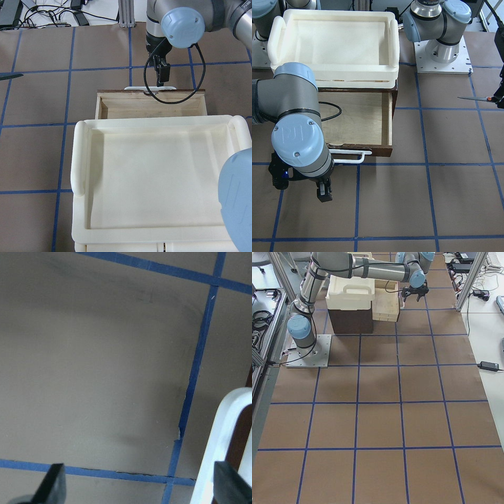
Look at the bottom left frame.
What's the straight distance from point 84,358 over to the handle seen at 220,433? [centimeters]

About 16.7 cm

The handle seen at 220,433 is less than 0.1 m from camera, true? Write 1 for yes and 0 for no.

0

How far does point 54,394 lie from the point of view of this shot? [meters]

About 0.268 m

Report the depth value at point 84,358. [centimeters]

About 26.7 cm

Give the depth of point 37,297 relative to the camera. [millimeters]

About 248 mm

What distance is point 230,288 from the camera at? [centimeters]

About 27.7 cm

